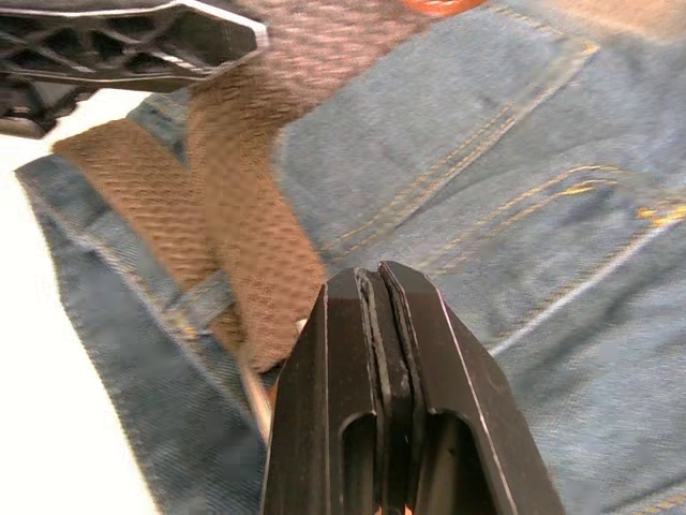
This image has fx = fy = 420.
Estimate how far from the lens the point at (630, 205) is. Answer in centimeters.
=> 17.1 cm
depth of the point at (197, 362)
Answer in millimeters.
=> 153 mm
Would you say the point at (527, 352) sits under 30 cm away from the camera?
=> yes
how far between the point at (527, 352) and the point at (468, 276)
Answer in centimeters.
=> 3.4 cm
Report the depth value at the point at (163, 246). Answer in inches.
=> 6.5 in
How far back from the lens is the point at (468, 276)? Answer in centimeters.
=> 16.3 cm
